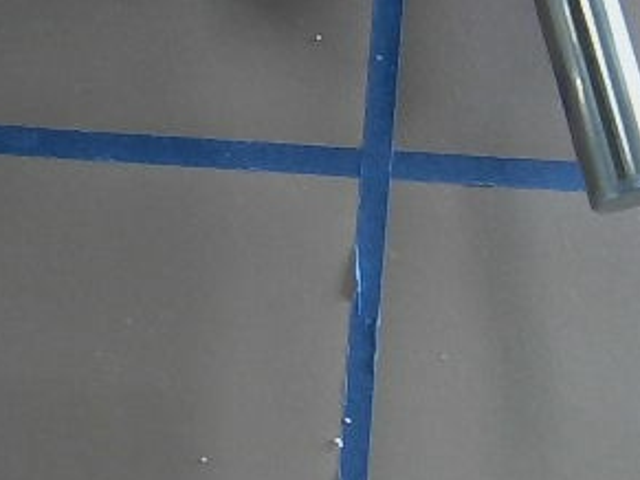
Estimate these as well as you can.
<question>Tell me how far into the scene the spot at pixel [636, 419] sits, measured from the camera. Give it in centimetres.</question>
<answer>34.8</answer>
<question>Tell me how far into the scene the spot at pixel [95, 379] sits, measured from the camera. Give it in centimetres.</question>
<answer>34.7</answer>
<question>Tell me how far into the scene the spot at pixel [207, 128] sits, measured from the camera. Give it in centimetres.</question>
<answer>35.3</answer>
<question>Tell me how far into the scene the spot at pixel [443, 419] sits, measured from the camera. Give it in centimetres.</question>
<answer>34.7</answer>
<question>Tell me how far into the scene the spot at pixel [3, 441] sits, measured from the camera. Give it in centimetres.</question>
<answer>34.6</answer>
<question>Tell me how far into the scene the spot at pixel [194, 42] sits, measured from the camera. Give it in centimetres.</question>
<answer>35.4</answer>
